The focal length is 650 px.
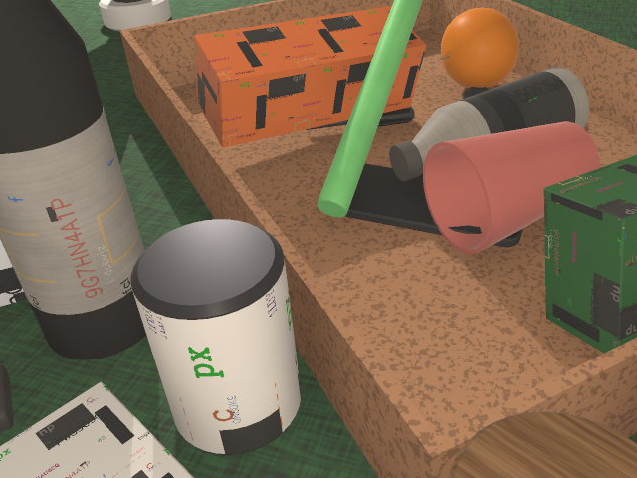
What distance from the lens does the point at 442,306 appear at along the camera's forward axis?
1.418ft

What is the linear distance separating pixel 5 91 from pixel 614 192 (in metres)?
0.320

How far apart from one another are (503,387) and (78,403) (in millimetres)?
232

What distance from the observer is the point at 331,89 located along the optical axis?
57.4 cm

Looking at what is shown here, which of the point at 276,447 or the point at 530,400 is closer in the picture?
the point at 530,400

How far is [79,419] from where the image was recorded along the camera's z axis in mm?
314

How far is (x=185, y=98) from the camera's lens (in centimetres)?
72.6

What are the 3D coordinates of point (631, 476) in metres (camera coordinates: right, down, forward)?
(0.098, 0.075, 0.199)

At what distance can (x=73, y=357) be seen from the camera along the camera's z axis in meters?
0.420

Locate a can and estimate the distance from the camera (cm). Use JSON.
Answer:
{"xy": [221, 333], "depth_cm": 29.6}

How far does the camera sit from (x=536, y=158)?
439mm

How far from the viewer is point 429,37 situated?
83.4cm

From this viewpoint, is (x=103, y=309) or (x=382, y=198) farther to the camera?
(x=382, y=198)

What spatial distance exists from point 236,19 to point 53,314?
1.504 ft

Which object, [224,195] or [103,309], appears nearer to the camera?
[103,309]

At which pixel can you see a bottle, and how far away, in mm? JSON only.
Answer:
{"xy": [497, 115], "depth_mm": 508}

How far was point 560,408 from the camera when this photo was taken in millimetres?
288

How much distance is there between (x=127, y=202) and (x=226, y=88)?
6.52 inches

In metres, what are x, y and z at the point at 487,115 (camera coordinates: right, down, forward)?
(0.134, -0.098, 0.507)
